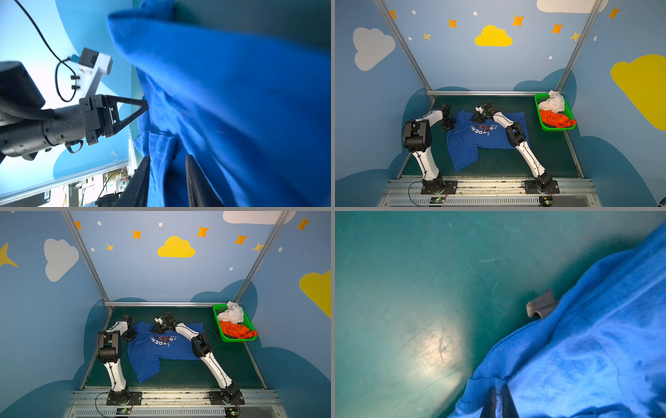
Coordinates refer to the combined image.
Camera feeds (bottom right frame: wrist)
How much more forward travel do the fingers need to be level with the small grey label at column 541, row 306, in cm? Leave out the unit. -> 1.0
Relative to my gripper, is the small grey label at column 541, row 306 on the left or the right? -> right
